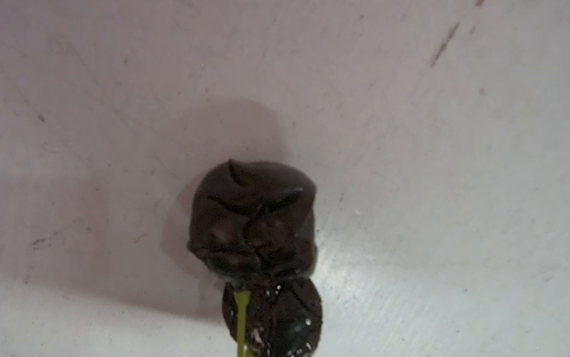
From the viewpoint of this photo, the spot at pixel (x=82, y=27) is 8.0 centimeters away.
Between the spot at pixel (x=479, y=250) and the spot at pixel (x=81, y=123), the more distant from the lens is the spot at pixel (x=479, y=250).
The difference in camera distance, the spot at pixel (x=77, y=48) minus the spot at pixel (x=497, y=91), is -2.6 centimeters.
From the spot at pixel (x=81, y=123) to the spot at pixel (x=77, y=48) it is 1.6 centimeters.
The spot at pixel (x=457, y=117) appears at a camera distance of 10.7 centimeters.
